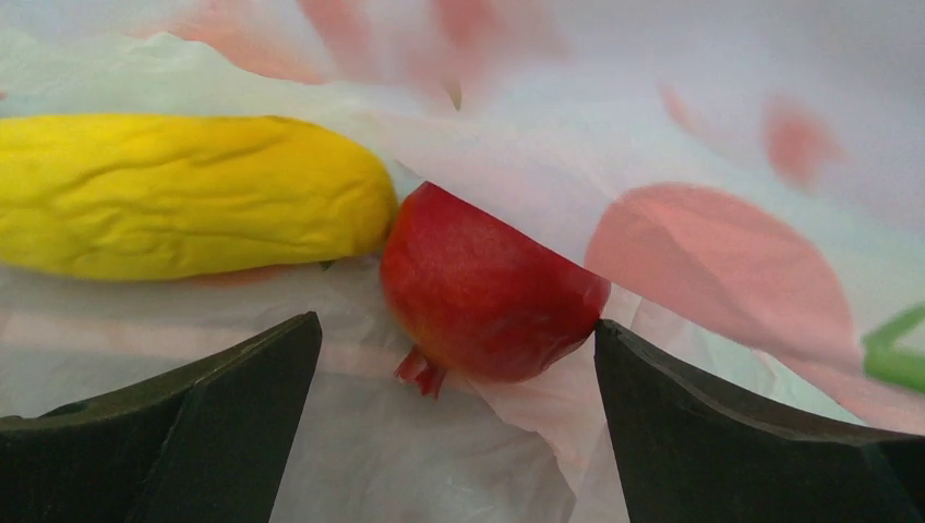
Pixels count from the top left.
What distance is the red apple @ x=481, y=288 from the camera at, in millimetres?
The depth is 130 mm.

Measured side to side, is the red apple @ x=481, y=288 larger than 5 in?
nope

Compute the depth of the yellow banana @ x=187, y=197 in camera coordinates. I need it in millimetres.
It's about 133 mm away.

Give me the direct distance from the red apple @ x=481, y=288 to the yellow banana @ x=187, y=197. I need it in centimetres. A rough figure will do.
Looks like 9 cm.

